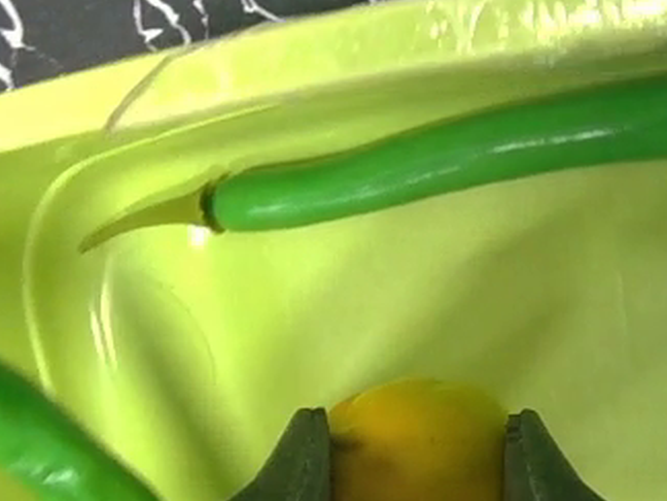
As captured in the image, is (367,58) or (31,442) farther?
(31,442)

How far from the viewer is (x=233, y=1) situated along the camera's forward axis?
0.21 m

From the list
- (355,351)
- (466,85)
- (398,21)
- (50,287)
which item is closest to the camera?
(398,21)

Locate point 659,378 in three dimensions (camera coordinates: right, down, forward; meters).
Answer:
(0.072, 0.028, 0.189)

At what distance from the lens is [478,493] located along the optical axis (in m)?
0.13

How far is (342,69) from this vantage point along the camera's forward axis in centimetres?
11.3

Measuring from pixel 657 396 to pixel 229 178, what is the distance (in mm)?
108

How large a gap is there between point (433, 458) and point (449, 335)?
3.19 inches

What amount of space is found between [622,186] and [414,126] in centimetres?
4.4

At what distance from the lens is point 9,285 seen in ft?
0.78

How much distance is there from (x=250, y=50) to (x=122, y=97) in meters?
0.02

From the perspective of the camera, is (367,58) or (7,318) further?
(7,318)

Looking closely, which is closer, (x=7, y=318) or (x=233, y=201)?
(x=233, y=201)

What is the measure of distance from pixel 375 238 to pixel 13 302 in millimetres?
98

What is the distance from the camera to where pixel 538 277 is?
193mm

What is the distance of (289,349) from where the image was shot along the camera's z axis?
230mm

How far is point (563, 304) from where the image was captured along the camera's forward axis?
193 mm

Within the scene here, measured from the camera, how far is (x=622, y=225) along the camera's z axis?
18.1 centimetres

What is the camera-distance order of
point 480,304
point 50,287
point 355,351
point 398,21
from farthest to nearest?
point 50,287 > point 355,351 > point 480,304 > point 398,21

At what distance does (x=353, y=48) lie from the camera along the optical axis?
11.2 centimetres

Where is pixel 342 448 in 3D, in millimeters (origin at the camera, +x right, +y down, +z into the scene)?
(2, 29, 129)

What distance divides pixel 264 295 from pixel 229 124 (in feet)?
0.18

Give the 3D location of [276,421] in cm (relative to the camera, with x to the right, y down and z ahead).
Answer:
(-1.5, 4.6, 24.1)
